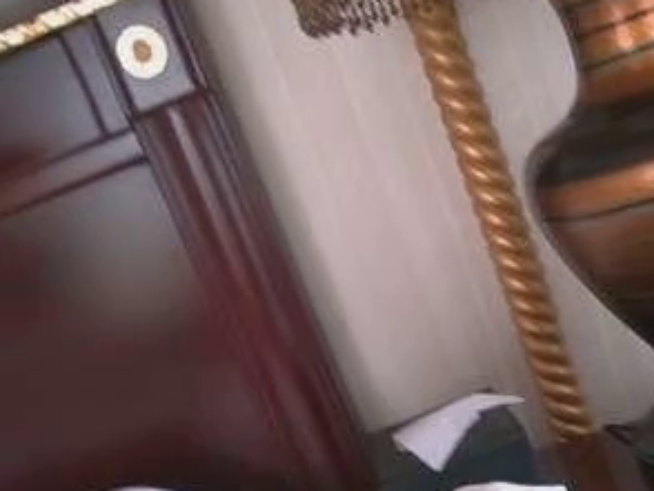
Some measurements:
Q1. So how far is the spot at (274, 354) from the spot at (150, 141), in cm?
A1. 23.6 cm

Q2. In the actual world, the spot at (12, 229) is how far from the spot at (388, 336), in cm?
A2. 39.7 cm

Q3. Tell me how far into the scene the spot at (150, 141) sits, measured from the camera. Answer in cm.
A3. 82.0 cm

Q4. What depth would a depth sensor at the camera report for the spot at (388, 336), in cm?
A4. 96.6 cm

Q5. Tell me how far into the scene the spot at (385, 316) sits, measured from the camera. Answer in cm.
A5. 96.2 cm

